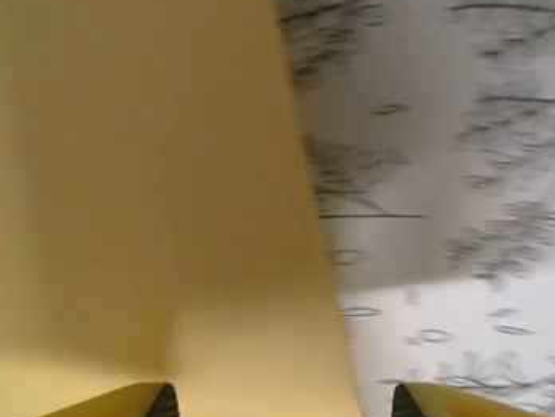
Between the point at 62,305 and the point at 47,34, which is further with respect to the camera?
the point at 62,305

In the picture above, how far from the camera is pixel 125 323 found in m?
0.116

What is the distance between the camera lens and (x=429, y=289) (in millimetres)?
112

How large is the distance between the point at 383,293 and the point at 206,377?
1.49 inches

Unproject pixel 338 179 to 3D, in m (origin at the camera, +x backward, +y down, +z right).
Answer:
(-0.103, -0.005, 0.010)

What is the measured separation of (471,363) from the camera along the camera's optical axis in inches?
4.69

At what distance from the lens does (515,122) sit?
9.7 centimetres

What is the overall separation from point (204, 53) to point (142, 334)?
0.179 feet

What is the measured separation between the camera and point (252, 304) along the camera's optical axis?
0.113 m

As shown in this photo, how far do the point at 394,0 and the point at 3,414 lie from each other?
10.9 cm

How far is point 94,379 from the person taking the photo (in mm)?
122

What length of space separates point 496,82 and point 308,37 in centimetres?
3.0

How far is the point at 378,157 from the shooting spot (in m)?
0.101

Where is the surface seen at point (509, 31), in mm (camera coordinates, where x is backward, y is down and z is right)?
(-91, -26, 34)

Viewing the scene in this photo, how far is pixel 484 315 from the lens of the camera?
0.114m

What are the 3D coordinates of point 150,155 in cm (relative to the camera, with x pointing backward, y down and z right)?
(-10.1, -0.9, -2.1)

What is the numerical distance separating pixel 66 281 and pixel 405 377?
0.218 feet

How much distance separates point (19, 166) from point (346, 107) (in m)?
0.055

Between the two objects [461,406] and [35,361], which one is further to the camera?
[35,361]

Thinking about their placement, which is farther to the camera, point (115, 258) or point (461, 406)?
point (115, 258)

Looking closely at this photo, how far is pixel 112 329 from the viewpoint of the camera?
0.117m
